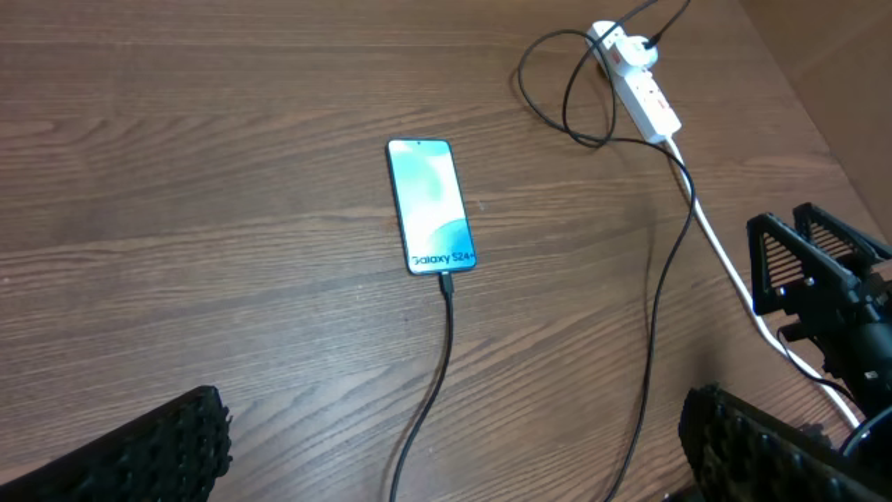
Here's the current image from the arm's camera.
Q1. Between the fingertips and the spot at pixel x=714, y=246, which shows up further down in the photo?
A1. the fingertips

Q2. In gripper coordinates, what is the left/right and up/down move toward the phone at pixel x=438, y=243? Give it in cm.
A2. left by 0.9 centimeters; down by 12.9 centimeters

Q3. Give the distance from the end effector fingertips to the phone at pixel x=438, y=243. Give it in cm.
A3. 38.3 centimeters

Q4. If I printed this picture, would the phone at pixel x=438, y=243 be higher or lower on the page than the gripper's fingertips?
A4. higher

